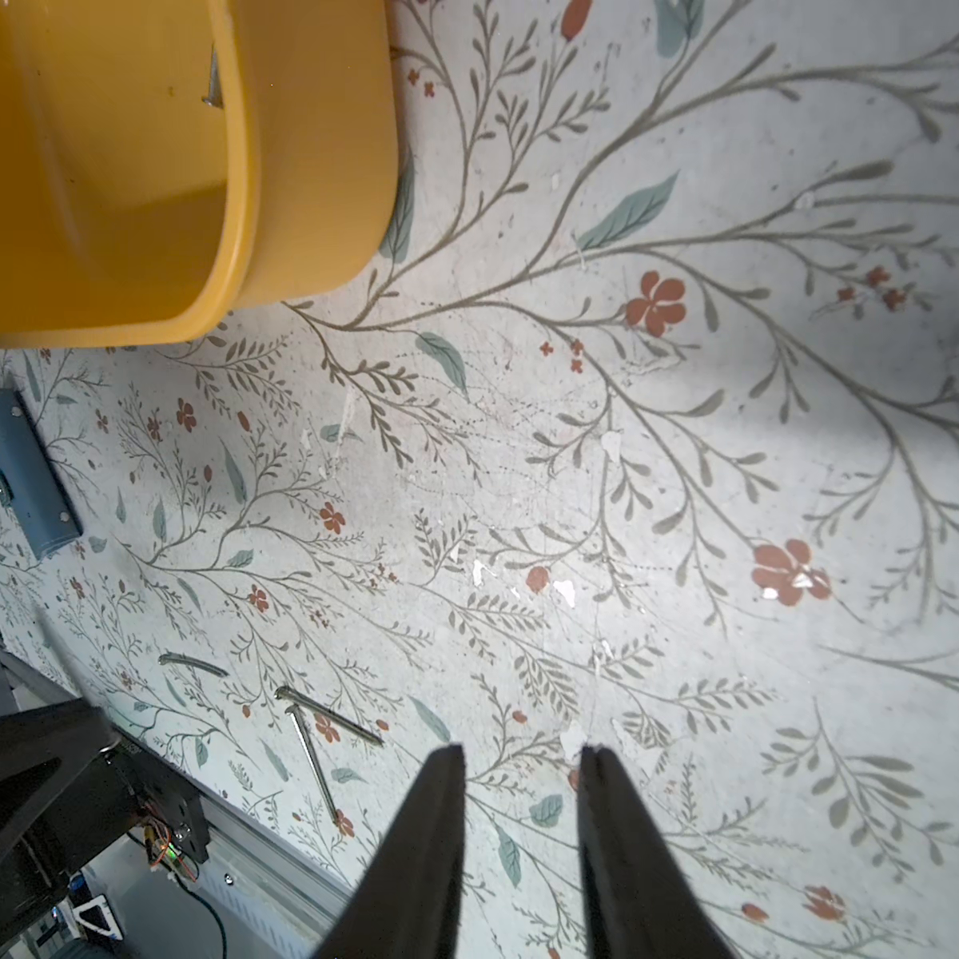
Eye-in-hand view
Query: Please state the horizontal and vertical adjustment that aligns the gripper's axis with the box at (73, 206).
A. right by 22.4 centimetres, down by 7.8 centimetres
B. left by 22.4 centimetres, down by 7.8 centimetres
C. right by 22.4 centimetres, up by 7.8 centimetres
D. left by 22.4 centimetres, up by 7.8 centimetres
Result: D
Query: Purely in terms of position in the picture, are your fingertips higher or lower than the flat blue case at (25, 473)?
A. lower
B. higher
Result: A
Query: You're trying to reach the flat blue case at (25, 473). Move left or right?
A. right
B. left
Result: B
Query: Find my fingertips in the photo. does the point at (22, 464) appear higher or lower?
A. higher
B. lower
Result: A
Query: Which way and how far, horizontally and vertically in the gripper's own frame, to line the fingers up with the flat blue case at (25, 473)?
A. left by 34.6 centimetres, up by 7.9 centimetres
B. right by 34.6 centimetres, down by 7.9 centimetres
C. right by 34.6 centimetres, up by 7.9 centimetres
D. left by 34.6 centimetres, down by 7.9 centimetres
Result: D
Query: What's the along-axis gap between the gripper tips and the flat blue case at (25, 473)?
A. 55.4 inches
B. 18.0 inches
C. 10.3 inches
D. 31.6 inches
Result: C
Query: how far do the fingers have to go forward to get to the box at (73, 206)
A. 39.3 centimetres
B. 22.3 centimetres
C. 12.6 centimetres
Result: B
